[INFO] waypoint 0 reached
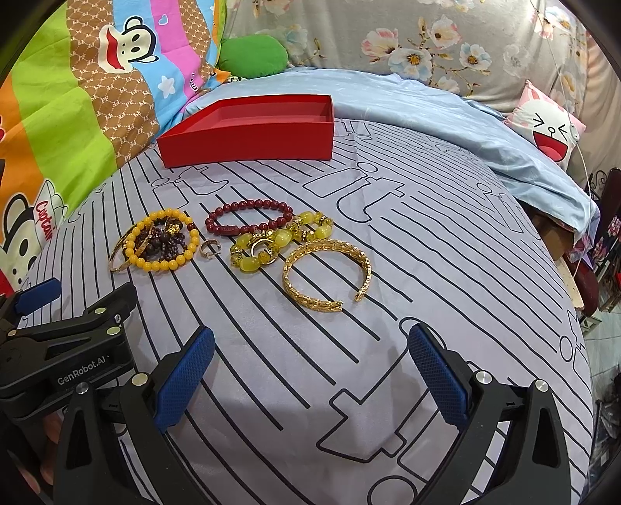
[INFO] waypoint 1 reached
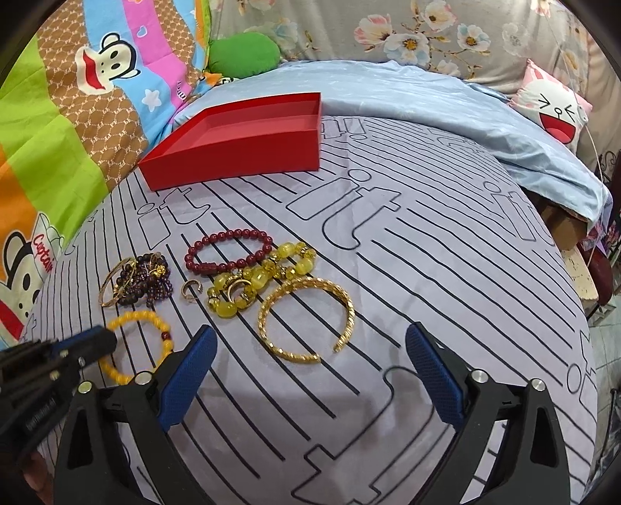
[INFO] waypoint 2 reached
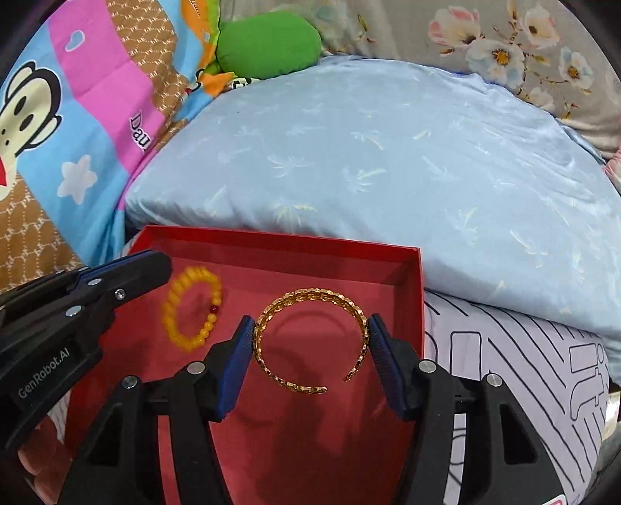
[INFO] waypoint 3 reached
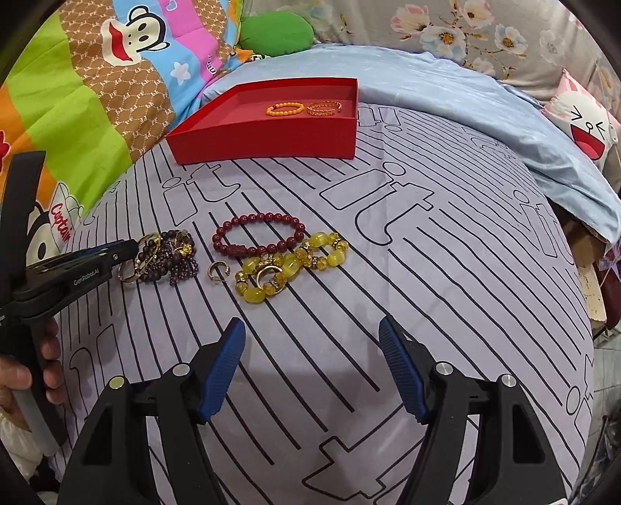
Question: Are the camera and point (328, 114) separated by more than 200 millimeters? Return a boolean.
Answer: True

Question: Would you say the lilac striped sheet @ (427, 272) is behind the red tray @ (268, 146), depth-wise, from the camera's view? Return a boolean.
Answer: False

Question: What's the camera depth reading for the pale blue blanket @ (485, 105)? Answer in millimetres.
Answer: Around 354 millimeters.

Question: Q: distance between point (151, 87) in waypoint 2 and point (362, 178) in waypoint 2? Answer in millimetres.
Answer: They're about 382 millimeters apart.

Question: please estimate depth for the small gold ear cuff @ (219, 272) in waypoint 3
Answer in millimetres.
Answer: I'd estimate 173 millimeters.

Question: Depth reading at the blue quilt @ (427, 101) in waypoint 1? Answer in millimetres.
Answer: 400 millimeters, roughly.

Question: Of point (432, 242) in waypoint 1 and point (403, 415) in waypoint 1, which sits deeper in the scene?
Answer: Point (432, 242) in waypoint 1.

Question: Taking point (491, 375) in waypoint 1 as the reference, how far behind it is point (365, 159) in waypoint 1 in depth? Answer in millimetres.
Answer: It's 164 millimeters deeper.

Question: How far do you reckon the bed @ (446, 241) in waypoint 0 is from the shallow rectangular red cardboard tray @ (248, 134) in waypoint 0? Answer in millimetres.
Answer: About 243 millimeters, straight-line.

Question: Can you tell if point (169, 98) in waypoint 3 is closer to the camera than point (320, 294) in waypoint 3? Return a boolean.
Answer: False

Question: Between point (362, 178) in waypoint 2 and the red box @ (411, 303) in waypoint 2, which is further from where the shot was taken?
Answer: point (362, 178) in waypoint 2

